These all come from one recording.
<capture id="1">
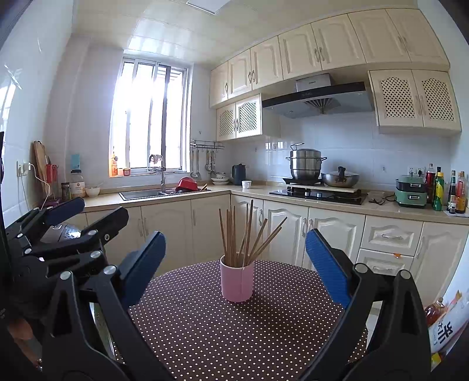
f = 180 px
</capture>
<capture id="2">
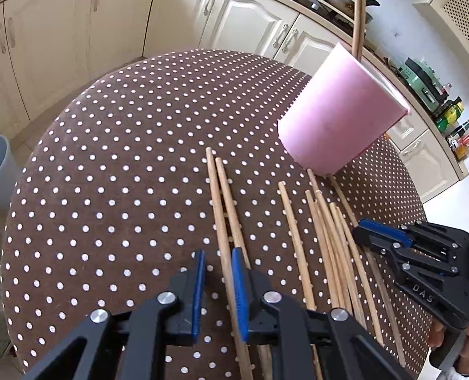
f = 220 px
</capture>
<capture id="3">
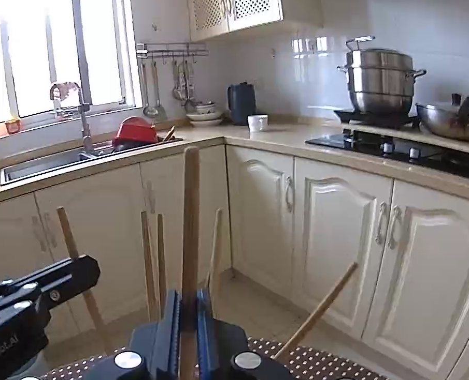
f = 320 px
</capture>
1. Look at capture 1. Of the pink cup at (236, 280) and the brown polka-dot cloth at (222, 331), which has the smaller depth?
the brown polka-dot cloth
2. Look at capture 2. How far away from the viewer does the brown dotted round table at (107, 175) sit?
130 mm
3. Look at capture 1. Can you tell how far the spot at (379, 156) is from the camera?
1176 mm
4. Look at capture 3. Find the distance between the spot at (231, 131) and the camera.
1583 mm
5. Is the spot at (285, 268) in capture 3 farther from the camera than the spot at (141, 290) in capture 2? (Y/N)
Y
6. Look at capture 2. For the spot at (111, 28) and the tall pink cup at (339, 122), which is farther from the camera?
the spot at (111, 28)
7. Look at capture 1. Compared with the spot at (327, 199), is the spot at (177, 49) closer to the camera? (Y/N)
N
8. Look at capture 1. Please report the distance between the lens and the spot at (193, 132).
2070 mm
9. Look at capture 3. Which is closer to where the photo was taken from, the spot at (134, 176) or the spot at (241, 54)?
the spot at (134, 176)
